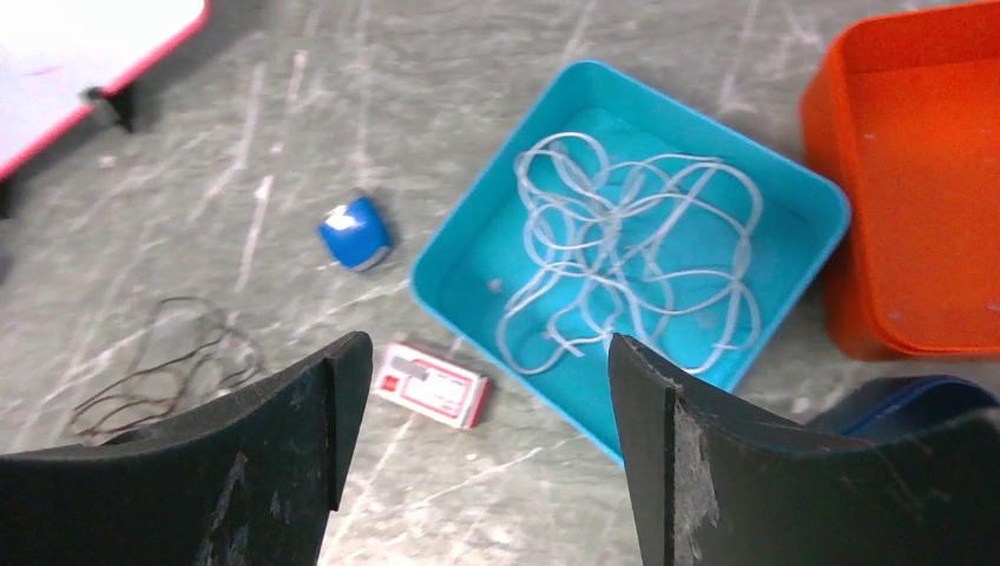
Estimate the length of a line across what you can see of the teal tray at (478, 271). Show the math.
Real span ≈ 19.5 cm
Opposite edges: (526, 386), (726, 127)
Apparent span = √((726 − 526)² + (386 − 127)²) = 327 px
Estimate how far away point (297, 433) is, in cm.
9.6
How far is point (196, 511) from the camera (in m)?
0.065
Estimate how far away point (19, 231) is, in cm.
47.1
